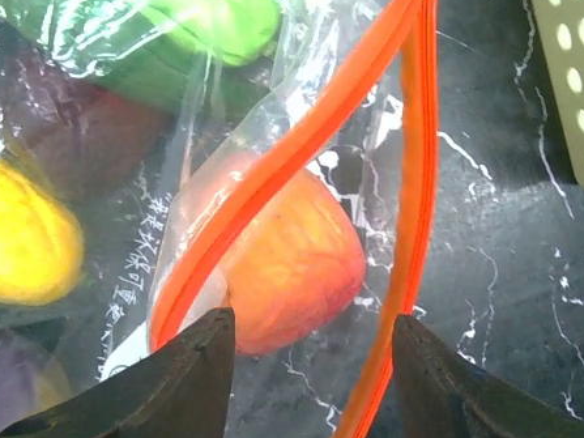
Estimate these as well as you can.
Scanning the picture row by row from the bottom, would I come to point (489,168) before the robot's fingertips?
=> No.
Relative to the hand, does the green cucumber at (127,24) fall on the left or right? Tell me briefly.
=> I'm going with left.
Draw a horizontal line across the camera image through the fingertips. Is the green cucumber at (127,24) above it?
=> Yes.
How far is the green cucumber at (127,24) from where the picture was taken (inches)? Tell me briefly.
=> About 6.2 inches.
